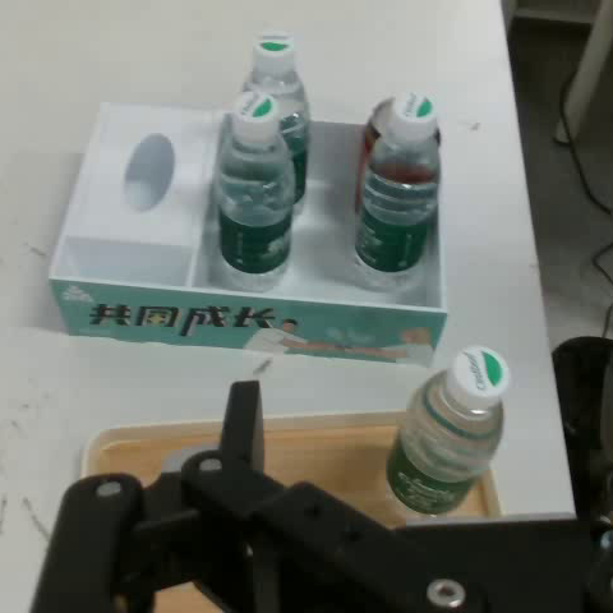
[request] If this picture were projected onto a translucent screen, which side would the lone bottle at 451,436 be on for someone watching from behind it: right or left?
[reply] left
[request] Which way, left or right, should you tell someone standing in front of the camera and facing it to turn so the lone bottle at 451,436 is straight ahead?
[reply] left
